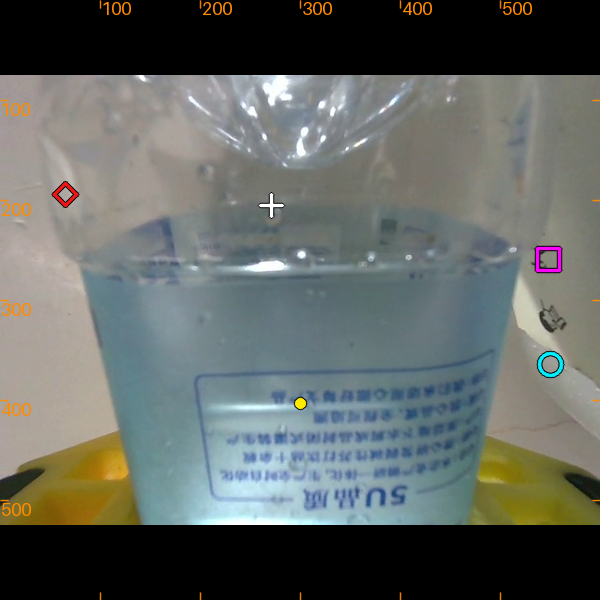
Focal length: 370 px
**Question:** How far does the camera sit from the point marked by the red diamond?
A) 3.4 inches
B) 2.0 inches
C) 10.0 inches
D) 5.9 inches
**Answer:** A)

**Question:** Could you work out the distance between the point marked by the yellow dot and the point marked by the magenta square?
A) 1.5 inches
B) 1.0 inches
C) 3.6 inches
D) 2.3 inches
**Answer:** C)

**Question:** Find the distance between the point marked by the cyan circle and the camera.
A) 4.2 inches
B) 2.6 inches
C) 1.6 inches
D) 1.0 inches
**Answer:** A)

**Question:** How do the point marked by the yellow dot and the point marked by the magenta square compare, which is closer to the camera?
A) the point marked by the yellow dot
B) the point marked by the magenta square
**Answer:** A)

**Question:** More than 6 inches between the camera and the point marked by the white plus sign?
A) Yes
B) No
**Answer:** B)

